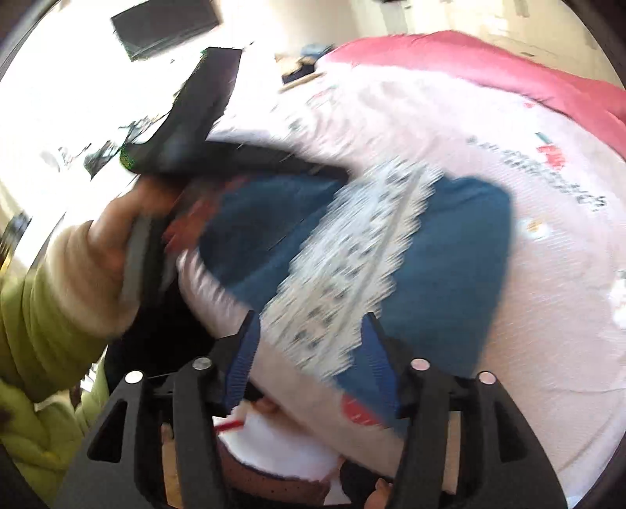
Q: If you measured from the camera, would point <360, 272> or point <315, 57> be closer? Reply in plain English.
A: Closer: point <360, 272>
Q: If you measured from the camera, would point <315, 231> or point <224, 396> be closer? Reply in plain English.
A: Closer: point <224, 396>
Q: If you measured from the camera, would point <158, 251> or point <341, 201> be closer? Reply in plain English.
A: Closer: point <158, 251>
